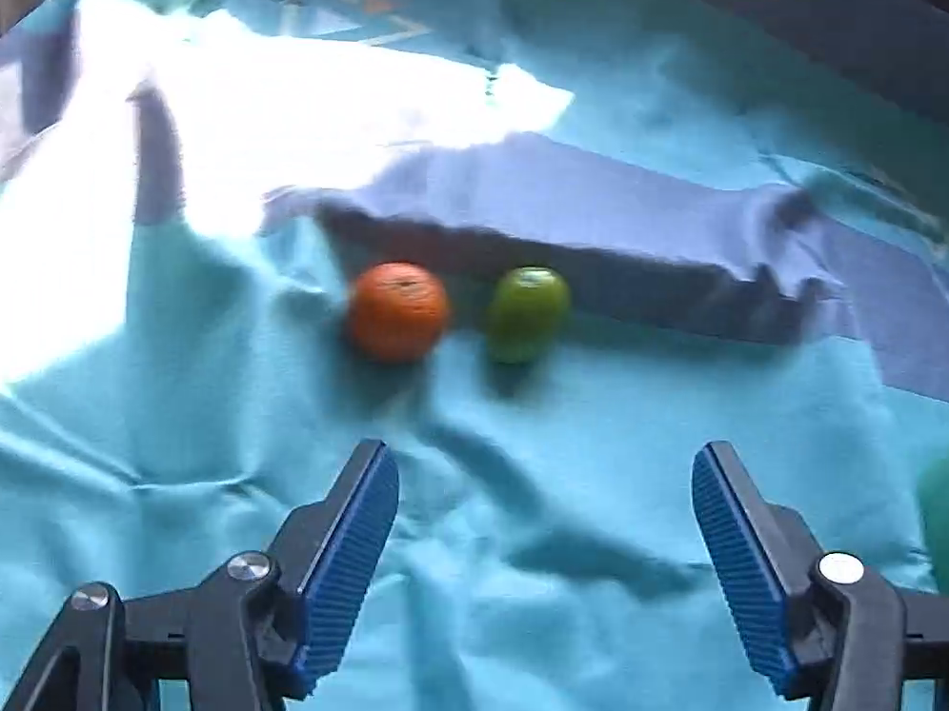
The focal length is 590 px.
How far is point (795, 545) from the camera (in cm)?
8.1
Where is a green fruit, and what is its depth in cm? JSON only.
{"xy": [525, 312], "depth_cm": 24.9}
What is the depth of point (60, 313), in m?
0.191
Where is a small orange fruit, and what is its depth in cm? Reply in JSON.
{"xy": [398, 309], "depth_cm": 22.3}
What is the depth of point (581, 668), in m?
0.177
